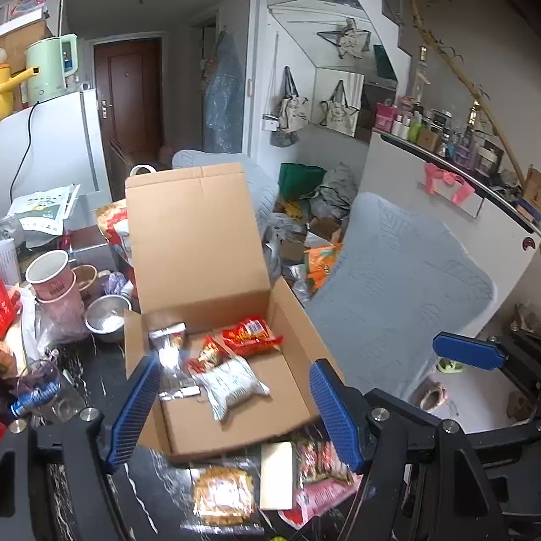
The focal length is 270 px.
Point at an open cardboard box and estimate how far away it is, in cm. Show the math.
Pixel: (293, 314)
Endpoints: (125, 323), (293, 294)
Size in pixels = √((293 - 125)² + (323 - 294)²) = 170 px
True size ≈ 27.1 cm
Distance from the camera = focal length · true size / size in pixels = 270 · 27.1 / 170 = 43.0 cm
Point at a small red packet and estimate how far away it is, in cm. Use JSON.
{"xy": [210, 350], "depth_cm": 43.7}
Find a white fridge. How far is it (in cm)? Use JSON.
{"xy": [36, 149], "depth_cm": 61.0}
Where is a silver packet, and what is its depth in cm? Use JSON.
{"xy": [168, 361], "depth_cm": 41.0}
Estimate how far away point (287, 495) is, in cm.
26.5
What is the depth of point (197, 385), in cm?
41.8
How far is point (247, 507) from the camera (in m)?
0.259
